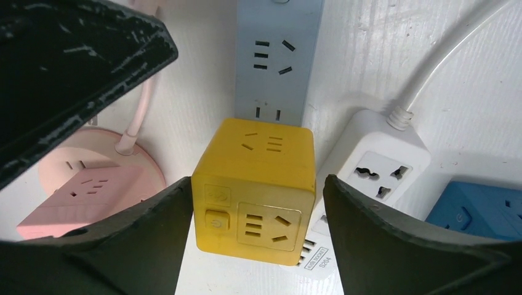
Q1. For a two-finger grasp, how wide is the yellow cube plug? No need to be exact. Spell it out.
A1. Two inches

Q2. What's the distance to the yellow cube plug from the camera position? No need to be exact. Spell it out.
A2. Five inches

